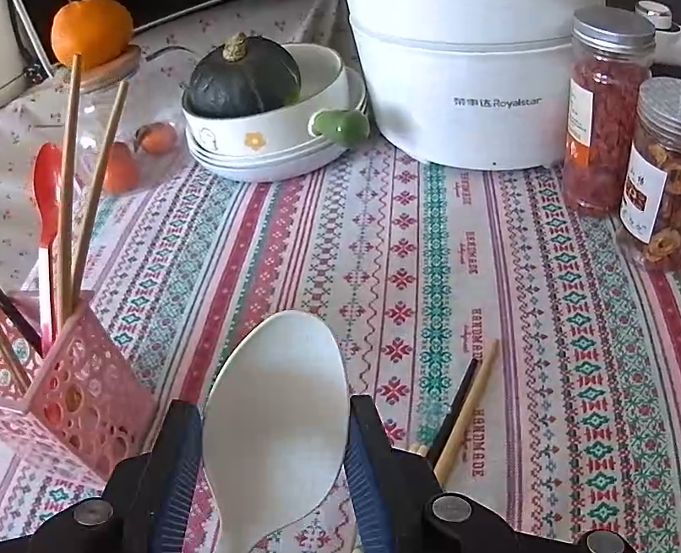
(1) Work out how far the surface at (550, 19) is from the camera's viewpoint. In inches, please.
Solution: 12 inches
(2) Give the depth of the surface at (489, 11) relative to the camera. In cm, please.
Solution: 30 centimetres
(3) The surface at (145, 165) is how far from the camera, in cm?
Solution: 50 centimetres
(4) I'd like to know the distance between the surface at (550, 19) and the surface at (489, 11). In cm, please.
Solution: 4 centimetres
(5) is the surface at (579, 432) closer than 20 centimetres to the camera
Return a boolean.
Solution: false
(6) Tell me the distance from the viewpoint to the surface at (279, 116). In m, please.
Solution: 0.39 metres
